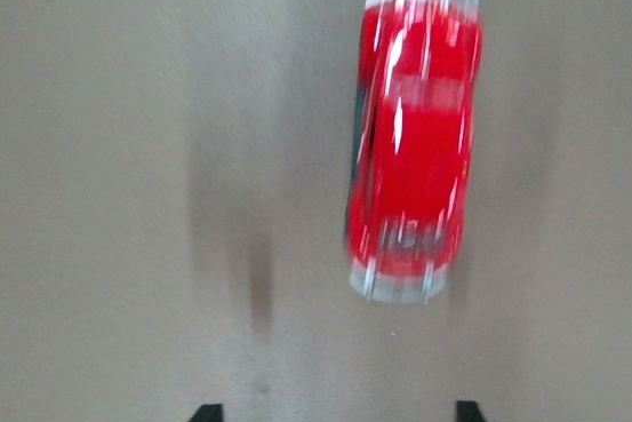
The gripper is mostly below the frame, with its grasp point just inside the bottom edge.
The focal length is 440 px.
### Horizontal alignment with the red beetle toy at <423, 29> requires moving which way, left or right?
Right.

